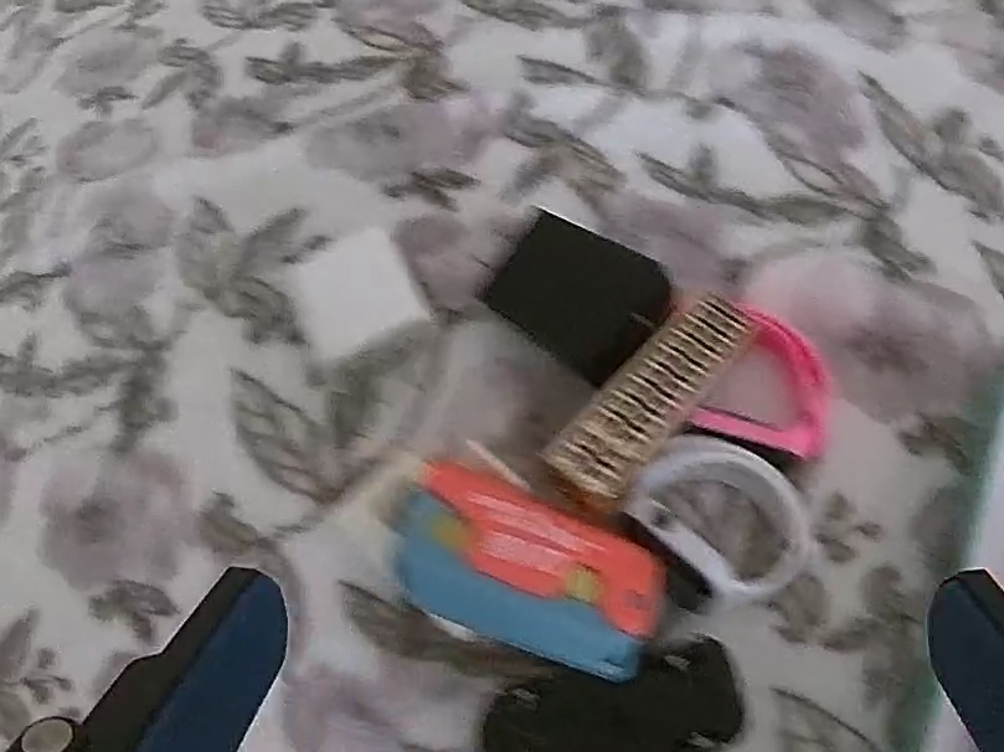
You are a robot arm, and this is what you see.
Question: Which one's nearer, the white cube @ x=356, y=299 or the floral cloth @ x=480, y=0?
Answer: the white cube

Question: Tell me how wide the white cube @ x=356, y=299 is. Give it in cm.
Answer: 4.2 centimeters

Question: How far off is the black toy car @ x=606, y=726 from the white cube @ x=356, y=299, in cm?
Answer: 15.3 centimeters

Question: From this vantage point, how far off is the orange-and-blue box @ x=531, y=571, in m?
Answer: 0.190 meters

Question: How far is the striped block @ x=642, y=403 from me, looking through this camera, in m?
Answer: 0.216 meters

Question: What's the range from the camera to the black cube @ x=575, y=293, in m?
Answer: 0.234 meters

